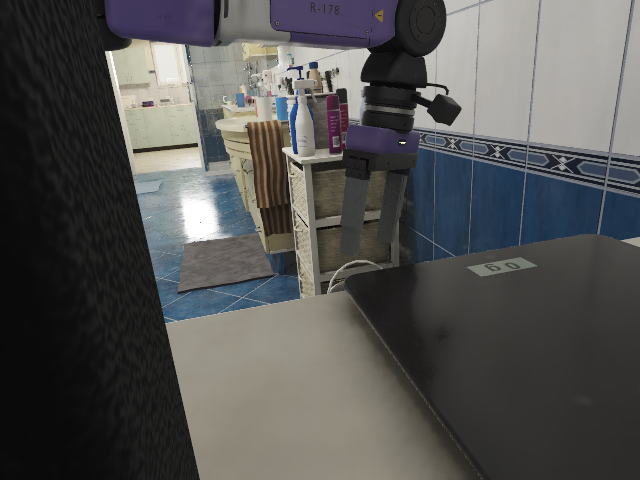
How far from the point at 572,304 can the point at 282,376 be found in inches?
9.03

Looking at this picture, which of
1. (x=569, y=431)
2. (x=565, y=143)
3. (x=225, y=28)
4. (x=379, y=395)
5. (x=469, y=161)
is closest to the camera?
(x=569, y=431)

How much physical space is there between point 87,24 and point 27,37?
37 mm

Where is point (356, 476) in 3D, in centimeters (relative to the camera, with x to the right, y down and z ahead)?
(1.9, 12.6, 22.6)

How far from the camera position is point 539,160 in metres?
0.880

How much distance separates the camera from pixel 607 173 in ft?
2.401

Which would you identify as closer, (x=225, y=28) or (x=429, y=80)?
(x=225, y=28)

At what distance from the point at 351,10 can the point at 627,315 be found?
359 mm

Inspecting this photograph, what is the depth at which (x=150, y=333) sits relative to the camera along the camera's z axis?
0.324ft

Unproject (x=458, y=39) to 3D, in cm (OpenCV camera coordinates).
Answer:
(35.6, -51.5, 109.0)

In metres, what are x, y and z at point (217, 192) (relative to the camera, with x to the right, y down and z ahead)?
(-1.073, -0.497, 4.443)

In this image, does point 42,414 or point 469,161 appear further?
point 469,161

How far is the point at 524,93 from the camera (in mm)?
893

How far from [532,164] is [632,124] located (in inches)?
9.16

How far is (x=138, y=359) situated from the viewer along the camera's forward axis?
0.084 metres

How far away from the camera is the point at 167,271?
2476mm

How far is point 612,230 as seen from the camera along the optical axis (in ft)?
2.420

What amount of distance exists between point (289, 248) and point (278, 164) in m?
0.462

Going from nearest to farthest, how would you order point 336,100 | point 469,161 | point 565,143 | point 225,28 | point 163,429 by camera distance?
point 163,429 < point 225,28 < point 565,143 < point 469,161 < point 336,100

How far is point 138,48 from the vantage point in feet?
27.304

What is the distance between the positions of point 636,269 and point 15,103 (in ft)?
1.502

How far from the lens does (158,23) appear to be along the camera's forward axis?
352mm

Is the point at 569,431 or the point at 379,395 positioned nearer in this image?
the point at 569,431
